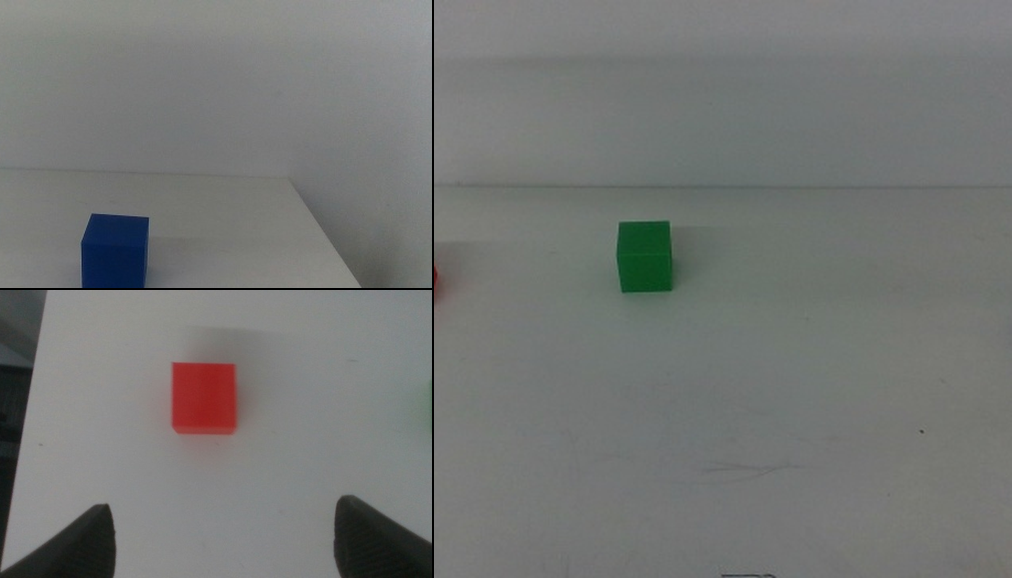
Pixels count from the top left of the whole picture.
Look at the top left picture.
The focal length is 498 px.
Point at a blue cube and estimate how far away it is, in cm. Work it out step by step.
Location: (115, 256)
Opposite edges: (81, 253), (147, 258)
Apparent size = sqrt((147 - 81)^2 + (258 - 253)^2) = 66 px
Real size: about 5.2 cm
Depth = focal length * real size / apparent size = 498 * 5.2 / 66 = 39.2 cm
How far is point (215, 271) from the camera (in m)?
0.463
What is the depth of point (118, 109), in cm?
63.1
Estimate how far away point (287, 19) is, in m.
0.592
